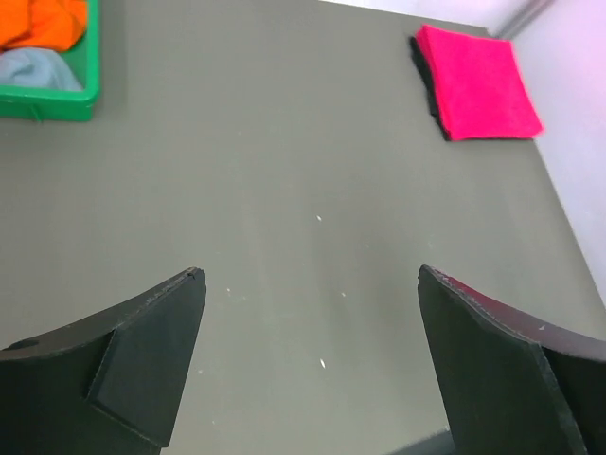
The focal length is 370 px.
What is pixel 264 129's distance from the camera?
0.522 meters

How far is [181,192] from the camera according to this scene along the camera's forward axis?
1.474 feet

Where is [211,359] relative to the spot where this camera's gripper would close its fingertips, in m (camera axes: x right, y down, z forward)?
(-0.106, 0.124, 0.253)

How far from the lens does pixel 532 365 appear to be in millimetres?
71

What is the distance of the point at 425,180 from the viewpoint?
0.600 metres

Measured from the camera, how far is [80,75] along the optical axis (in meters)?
0.444

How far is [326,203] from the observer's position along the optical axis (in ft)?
1.702

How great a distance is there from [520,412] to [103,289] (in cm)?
40.6

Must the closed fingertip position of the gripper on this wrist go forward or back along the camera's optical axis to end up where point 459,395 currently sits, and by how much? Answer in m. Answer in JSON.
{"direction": "back", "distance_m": 0.042}

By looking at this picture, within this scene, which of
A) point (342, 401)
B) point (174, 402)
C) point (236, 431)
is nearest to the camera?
point (174, 402)

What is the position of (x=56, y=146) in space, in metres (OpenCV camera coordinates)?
(-0.285, -0.093, 0.415)

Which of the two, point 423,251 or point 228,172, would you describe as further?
point 423,251

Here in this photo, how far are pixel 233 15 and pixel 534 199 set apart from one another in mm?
616

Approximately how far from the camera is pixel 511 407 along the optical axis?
79 millimetres

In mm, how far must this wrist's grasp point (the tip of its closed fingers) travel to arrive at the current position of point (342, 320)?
339

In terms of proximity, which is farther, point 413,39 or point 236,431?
point 413,39

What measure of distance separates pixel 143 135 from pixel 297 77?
9.93 inches

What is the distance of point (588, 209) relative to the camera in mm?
708

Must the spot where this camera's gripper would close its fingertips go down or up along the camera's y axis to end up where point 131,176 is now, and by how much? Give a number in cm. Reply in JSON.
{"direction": "up", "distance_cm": 8.0}

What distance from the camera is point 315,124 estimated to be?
55.7cm

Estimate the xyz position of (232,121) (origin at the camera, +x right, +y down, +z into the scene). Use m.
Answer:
(-0.103, -0.146, 0.506)

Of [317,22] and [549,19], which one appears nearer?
[317,22]

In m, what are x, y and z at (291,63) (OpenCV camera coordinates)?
(-0.026, -0.259, 0.578)

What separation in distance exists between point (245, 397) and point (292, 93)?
1.385 ft

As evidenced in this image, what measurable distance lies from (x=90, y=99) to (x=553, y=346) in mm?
448

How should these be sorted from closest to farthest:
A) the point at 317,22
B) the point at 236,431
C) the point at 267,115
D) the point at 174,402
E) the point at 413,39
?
1. the point at 174,402
2. the point at 236,431
3. the point at 267,115
4. the point at 317,22
5. the point at 413,39

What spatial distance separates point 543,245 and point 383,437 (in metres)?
0.447
